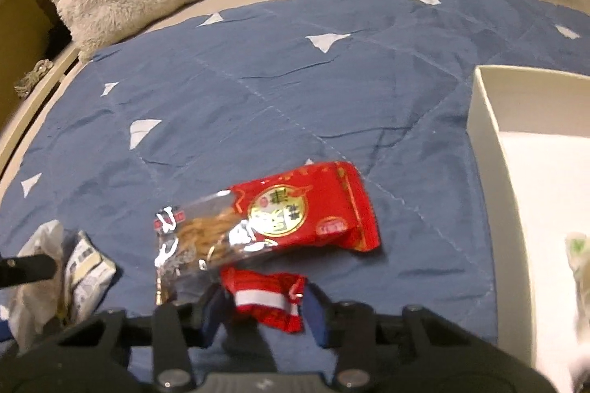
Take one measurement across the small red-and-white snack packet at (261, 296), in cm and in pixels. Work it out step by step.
Actual span ~ 2.3 cm
Opposite edges: (259, 323), (264, 274)
Span in the image = sqrt((264 - 259)**2 + (323 - 274)**2) = 49 px
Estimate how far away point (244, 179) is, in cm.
19.9
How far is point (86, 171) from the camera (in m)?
0.254
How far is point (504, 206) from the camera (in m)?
0.103
